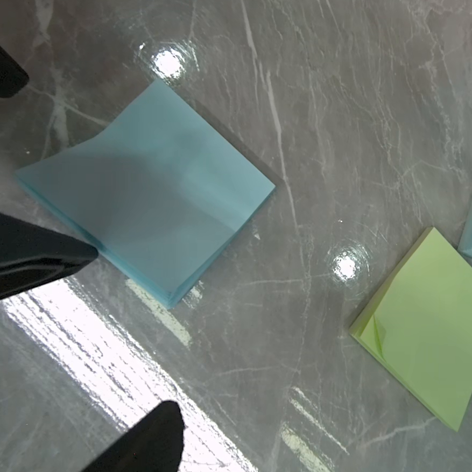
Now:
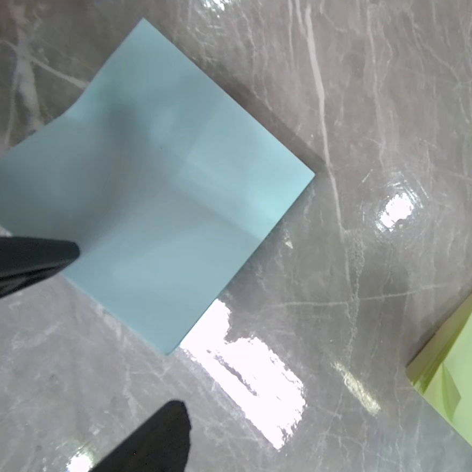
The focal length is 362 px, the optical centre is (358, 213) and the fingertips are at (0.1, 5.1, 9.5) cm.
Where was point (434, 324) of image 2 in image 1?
[368, 294]
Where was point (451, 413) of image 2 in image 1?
[387, 363]
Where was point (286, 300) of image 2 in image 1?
[255, 279]
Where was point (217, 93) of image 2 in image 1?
[207, 128]
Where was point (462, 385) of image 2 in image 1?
[393, 340]
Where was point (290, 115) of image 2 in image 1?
[256, 144]
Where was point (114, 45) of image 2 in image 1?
[130, 97]
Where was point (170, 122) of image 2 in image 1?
[172, 148]
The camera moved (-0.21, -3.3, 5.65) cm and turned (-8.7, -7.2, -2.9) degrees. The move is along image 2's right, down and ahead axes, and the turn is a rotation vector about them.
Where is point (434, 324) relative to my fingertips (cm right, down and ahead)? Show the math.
Same point in image 1: (368, 294)
Lens distortion: small
Corrected for the turn = (368, 294) rotated by (8.7, 7.2, 2.9) degrees = (411, 240)
Parallax in y = 240 − 324 = -84 px
Pixels from centre = 240 − 213 = 27 px
Depth = (focal length × move down − pixels from centre × move ahead) / parallax = (362 × (-3.3) − 27 × 5.65) / (-84) = (-1194.6 − 152.55) / (-84) = -1347.15 / (-84) = 16.0 cm
Right of the camera ≈ 3.4 cm
Down from the camera ≈ 4.6 cm
From the fingertips = (right, down, depth) − fingertips = (3.4, 4.6, 16.0) − (0.1, 5.1, 9.5) = (3.3, -0.5, 6.5) cm
Is that point where the fingertips would close? no
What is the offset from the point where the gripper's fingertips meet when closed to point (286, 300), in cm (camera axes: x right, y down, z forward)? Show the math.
Same point in image 1: (255, 279)
Lens distortion: small
Corrected for the turn = (255, 279) rotated by (8.7, 7.2, 2.9) degrees = (302, 218)
Parallax in y = 218 − 300 = -82 px
Pixels from centre = 218 − 213 = 5 px
Depth = (focal length × move down − pixels from centre × move ahead) / parallax = (362 × (-3.3) − 5 × 5.65) / (-82) = (-1194.6 − 28.25) / (-82) = -1222.85 / (-82) = 14.9 cm
Right of the camera ≈ -3.0 cm
Down from the camera ≈ 3.3 cm
From the fingertips = (right, down, depth) − fingertips = (-3.0, 3.3, 14.9) − (0.1, 5.1, 9.5) = (-3.1, -1.8, 5.4) cm
Is that point where the fingertips would close? no
